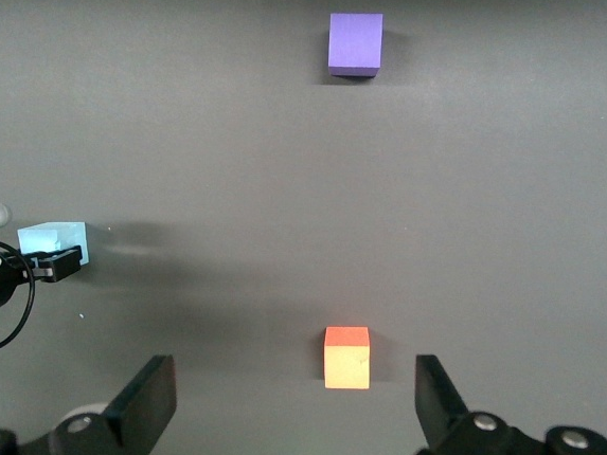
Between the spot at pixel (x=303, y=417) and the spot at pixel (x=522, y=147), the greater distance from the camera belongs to the spot at pixel (x=303, y=417).
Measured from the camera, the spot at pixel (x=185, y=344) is 63.0 centimeters away.
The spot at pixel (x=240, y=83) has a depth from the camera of 55.4 centimeters.
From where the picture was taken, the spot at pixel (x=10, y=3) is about 56.7 centimeters away.
